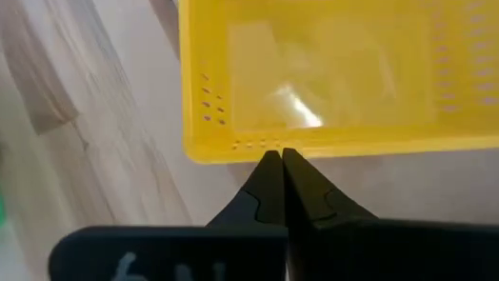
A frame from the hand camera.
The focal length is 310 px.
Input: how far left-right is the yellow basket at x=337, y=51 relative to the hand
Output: 57mm right.
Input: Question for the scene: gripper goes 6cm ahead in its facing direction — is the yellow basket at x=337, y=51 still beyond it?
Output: Yep.
